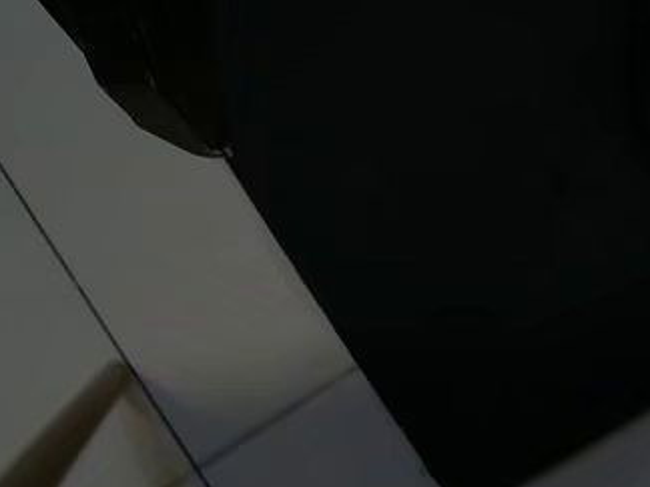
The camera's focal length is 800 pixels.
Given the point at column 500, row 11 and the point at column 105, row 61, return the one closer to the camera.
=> The point at column 105, row 61.
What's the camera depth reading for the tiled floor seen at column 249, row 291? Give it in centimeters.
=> 70.4 centimetres.
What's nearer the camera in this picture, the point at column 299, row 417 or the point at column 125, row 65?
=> The point at column 125, row 65.
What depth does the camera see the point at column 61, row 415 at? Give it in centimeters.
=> 64.5 centimetres.
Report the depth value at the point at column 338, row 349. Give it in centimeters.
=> 68.8 centimetres.
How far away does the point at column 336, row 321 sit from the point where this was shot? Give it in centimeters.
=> 68.6 centimetres.
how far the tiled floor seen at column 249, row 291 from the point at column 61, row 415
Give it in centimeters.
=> 17.8 centimetres.
